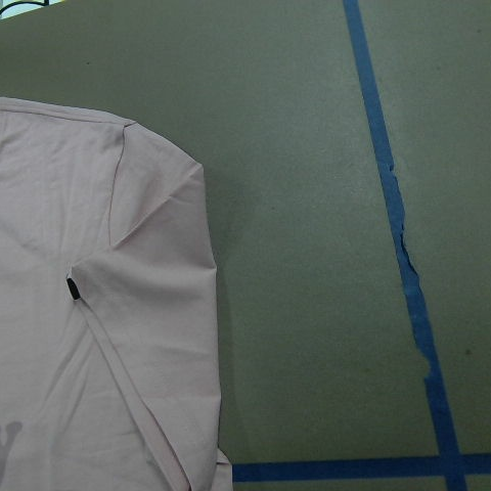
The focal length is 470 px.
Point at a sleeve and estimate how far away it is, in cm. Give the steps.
Location: (148, 286)
Endpoints: (132, 125), (157, 461)
Span in the image = sqrt((157 - 132)^2 + (461 - 125)^2) = 337 px
Actual span ≈ 24.0 cm
Distance from the camera = focal length * actual span / span in the image = 470 * 24.0 / 337 = 33.5 cm
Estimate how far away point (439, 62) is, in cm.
32.2
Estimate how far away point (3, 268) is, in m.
0.366
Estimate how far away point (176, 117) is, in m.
0.367
